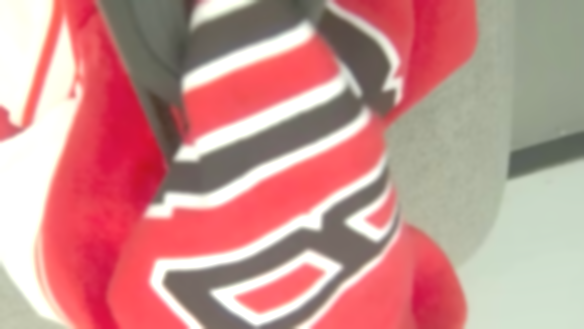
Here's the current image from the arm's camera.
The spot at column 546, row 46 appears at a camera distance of 0.70 meters.
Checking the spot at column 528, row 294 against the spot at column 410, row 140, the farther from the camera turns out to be the spot at column 528, row 294.
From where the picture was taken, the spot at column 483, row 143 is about 0.32 meters away.
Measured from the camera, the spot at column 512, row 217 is 0.74 meters away.
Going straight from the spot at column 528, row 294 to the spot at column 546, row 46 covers 0.31 meters.
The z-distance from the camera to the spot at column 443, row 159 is 0.31 meters.
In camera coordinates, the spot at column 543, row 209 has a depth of 0.74 meters.
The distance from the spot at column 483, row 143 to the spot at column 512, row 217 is 0.47 meters.
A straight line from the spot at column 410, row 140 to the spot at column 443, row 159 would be 0.03 meters long.
